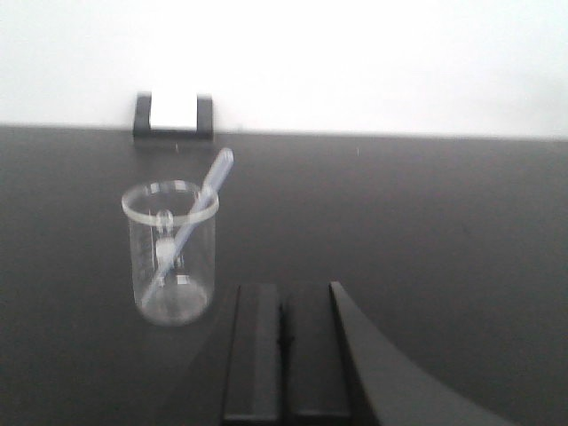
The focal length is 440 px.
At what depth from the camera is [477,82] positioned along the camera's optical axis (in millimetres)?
957

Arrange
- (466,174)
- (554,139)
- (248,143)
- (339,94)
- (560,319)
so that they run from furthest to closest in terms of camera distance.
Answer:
(554,139), (339,94), (248,143), (466,174), (560,319)

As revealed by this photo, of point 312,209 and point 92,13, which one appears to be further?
point 92,13

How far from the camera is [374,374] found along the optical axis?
0.246ft

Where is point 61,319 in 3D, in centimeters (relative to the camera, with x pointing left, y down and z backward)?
(18.1, 9.9, -36.2)

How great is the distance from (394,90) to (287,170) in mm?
365

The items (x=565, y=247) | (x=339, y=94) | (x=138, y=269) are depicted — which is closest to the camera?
(x=138, y=269)

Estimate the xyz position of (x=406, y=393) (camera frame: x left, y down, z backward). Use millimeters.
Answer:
(-20, 31, -70)

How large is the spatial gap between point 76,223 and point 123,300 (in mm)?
172

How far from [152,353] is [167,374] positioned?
25mm

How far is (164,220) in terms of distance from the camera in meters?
0.33

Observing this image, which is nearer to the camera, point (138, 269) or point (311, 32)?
point (138, 269)

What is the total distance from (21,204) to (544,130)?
106.4 cm

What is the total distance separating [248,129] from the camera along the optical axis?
93.3 centimetres

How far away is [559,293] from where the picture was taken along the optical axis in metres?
0.44

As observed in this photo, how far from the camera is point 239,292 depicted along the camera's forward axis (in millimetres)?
111

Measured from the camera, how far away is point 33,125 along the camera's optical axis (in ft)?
2.82

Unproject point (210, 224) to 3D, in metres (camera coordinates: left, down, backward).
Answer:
(0.059, 0.021, -0.359)

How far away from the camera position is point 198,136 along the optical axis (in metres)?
0.84

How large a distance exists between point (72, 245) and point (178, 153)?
1.084ft

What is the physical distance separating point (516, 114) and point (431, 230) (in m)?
0.61

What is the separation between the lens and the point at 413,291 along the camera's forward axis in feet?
1.41

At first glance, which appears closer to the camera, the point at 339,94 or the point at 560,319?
the point at 560,319
